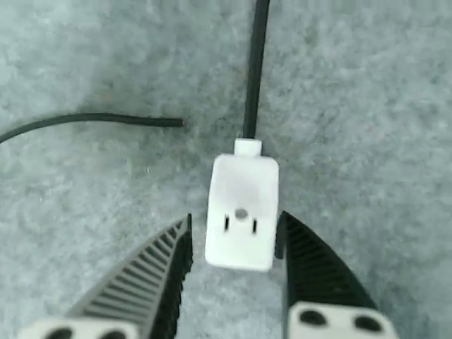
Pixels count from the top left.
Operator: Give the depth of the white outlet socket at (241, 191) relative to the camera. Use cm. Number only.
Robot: 13.4
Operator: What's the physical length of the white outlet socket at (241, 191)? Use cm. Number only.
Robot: 5.6
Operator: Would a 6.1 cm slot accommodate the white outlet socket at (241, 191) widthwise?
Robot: Yes
